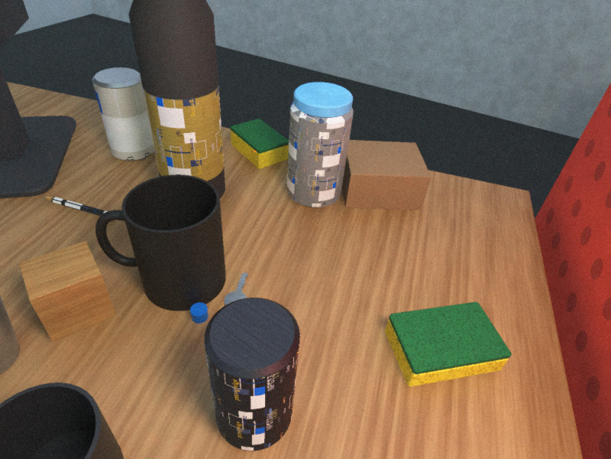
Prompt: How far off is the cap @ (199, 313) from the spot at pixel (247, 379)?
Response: 177mm

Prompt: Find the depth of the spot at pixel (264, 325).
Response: 296mm

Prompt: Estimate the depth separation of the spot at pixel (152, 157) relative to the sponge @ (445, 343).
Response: 256mm

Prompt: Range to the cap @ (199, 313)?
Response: 432mm

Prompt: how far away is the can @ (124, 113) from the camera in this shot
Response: 596mm

